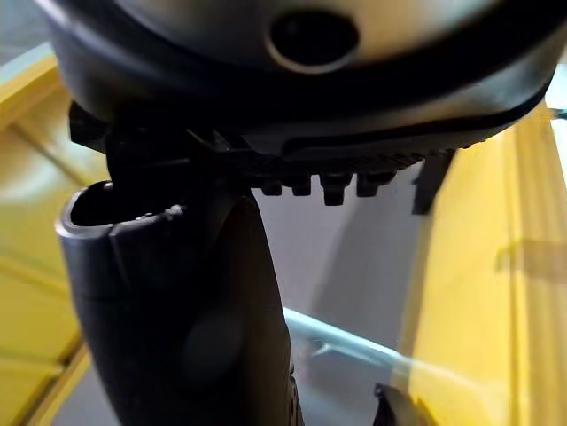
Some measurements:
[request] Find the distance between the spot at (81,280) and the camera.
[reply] 0.044 metres.
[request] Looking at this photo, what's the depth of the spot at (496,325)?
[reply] 0.138 metres.
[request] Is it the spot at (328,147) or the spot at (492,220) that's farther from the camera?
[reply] The spot at (492,220).
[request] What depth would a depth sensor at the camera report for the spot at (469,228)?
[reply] 0.189 metres.
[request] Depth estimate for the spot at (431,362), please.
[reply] 0.179 metres.
